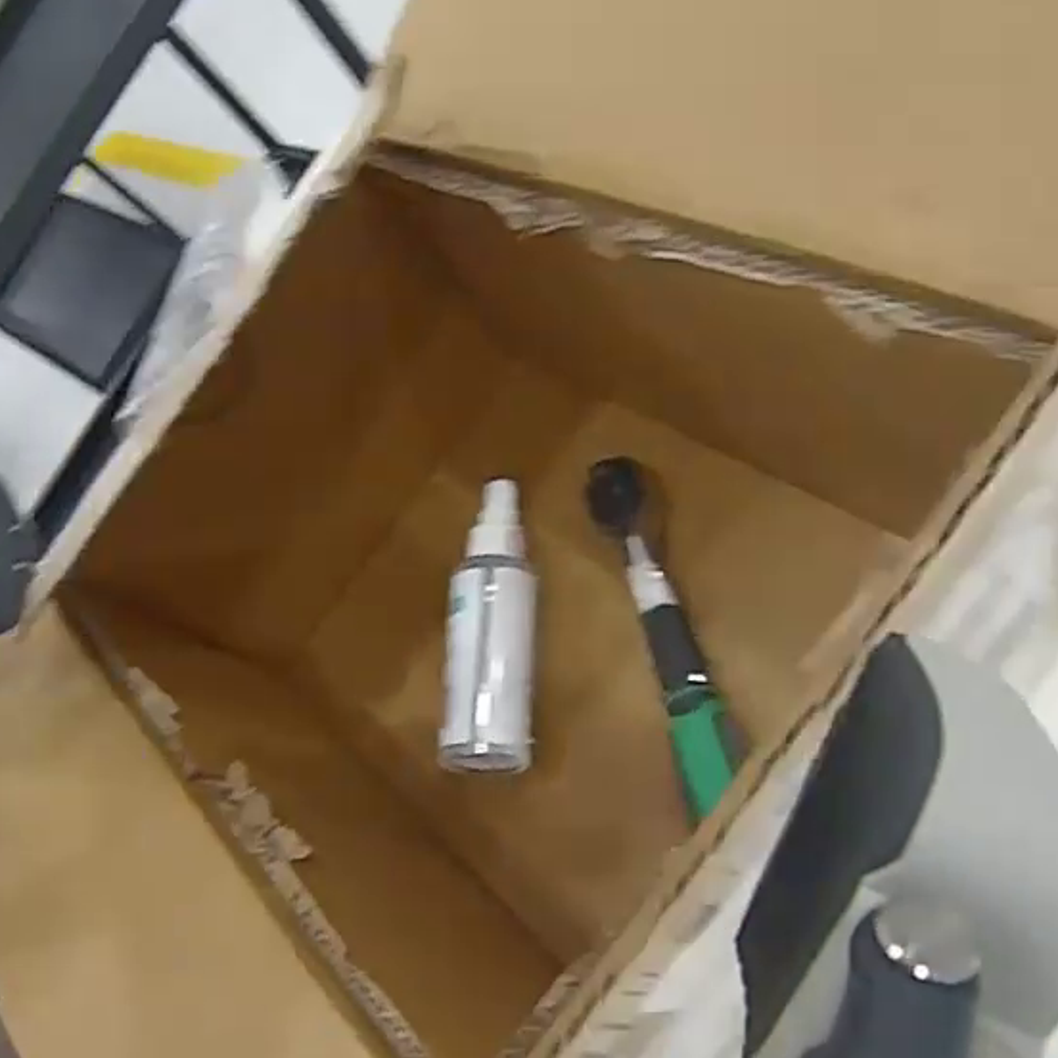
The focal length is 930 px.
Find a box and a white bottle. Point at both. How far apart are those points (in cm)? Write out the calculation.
Box: pixel (759, 160), depth ≈ 25.4 cm
White bottle: pixel (487, 721), depth ≈ 39.1 cm
Gap in the image plane ≈ 18.9 cm
Depth gap = 39.1 - 25.4 = 13.7 cm
Straight-line distance = √(gap in the image plane² + depth gap²) = √(18.9² + 13.7²) = 23.3 cm
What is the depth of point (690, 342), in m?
0.331
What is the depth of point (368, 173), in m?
0.390
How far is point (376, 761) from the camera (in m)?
0.458
